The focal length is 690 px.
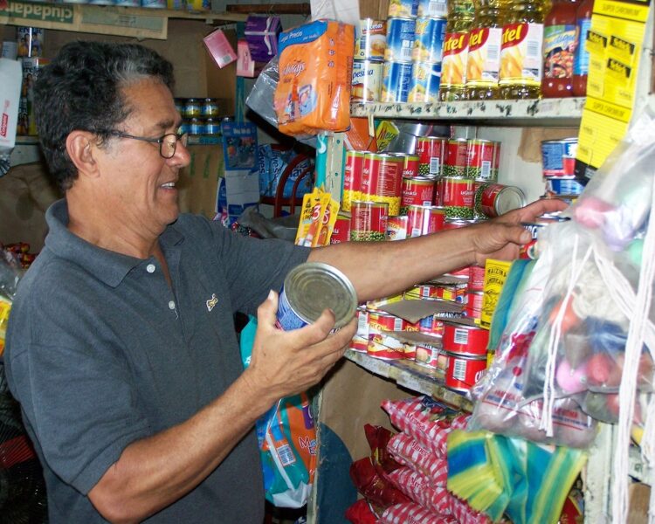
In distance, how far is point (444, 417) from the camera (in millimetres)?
1967

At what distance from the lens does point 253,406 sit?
1.46 meters

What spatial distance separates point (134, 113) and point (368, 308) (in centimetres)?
82

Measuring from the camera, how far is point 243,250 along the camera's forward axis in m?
2.09

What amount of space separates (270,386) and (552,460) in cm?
57

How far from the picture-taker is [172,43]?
461cm

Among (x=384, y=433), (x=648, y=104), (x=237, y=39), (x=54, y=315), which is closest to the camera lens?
(x=648, y=104)

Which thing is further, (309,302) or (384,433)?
(384,433)

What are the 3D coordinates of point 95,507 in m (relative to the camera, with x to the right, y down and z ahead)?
(-0.49, 0.52, 1.48)

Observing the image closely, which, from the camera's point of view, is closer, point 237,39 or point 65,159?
point 65,159

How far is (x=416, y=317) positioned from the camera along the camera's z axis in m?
1.81

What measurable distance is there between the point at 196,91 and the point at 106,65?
10.2 feet

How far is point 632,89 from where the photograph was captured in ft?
4.08

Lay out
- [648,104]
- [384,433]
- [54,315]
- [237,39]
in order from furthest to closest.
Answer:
[237,39] → [384,433] → [54,315] → [648,104]

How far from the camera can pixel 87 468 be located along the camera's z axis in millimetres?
1408

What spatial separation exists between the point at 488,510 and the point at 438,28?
3.91 feet

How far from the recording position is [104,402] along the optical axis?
145 centimetres

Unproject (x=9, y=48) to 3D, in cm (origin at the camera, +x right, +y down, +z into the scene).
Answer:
(-175, -117, 382)

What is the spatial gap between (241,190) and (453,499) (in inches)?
118

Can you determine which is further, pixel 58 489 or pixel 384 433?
pixel 384 433

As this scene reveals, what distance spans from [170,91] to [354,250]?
2.17 feet

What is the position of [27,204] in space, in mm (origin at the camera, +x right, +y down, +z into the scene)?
(-1858, -354, 4305)

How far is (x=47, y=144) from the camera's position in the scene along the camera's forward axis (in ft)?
5.80
